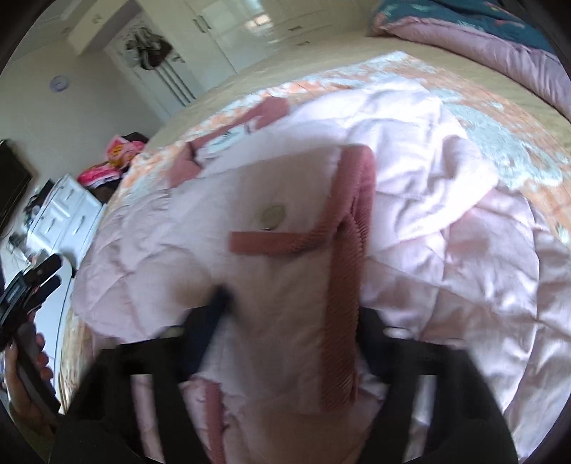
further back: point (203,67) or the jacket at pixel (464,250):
point (203,67)
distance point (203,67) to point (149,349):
102.8 in
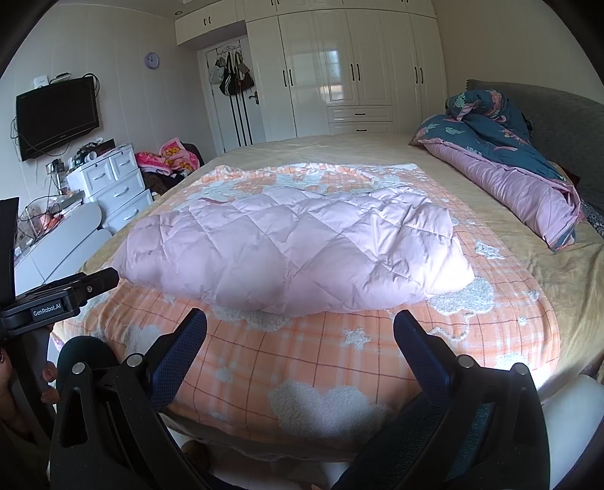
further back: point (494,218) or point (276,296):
point (494,218)
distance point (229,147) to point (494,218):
142.4 in
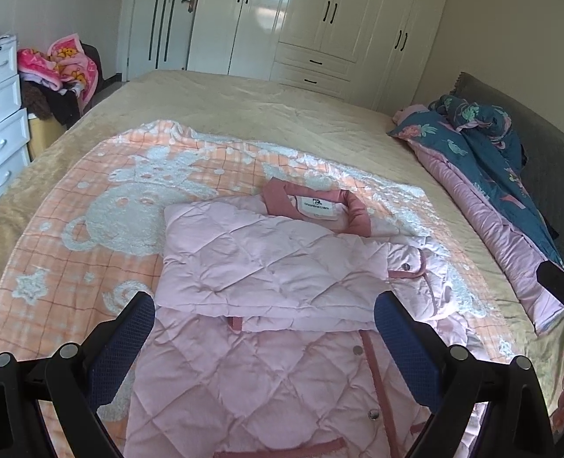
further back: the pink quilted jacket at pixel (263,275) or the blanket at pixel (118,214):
the blanket
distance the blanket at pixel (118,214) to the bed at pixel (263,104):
35.3 in
